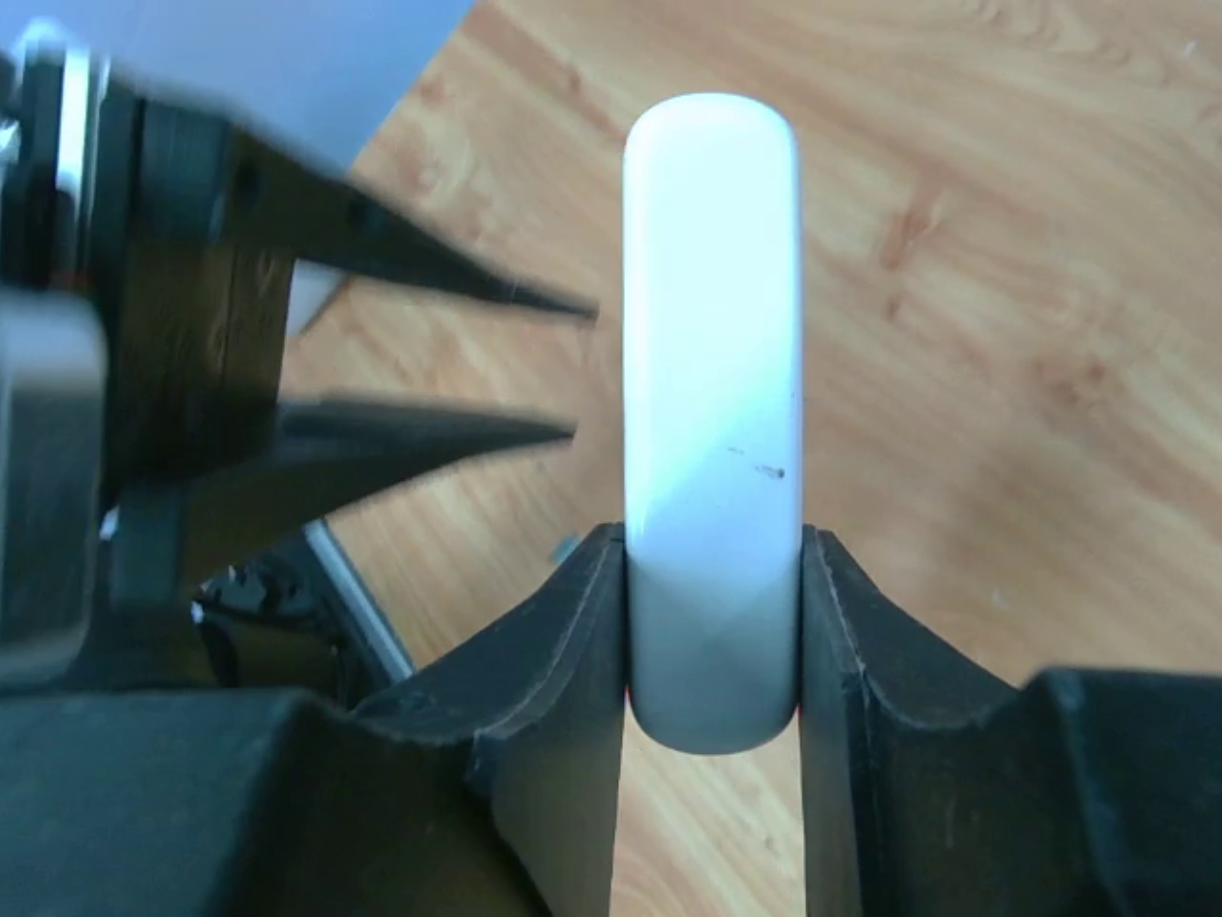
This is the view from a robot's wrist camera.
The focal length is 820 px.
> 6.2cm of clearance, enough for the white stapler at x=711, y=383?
yep
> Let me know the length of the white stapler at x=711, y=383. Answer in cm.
around 10.2cm
